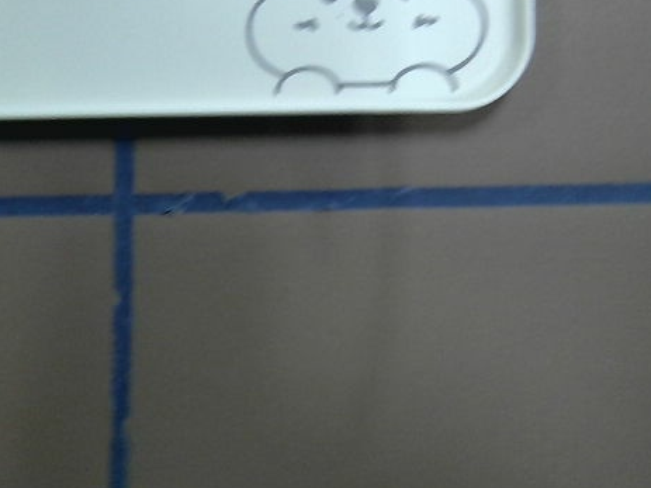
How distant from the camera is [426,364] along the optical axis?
0.309 meters

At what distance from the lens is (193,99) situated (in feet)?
1.012

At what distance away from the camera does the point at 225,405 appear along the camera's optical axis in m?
0.311

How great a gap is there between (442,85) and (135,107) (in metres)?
0.146

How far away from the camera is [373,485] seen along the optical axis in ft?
1.015

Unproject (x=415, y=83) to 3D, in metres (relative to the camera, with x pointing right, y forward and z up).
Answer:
(0.043, 0.306, 0.076)

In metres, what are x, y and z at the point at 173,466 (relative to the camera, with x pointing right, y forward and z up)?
(-0.072, 0.312, -0.105)

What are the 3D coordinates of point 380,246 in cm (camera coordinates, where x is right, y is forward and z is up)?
(2.6, 30.9, -0.1)

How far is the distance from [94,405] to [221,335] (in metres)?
0.069

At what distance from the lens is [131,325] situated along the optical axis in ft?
1.024

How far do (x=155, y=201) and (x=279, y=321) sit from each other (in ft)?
0.272

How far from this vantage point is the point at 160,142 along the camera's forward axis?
1.022 ft

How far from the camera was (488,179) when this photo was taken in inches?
12.10

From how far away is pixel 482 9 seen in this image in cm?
30.5

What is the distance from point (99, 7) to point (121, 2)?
0.011 m

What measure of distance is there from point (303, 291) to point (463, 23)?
0.149 metres

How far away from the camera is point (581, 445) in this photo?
0.307m
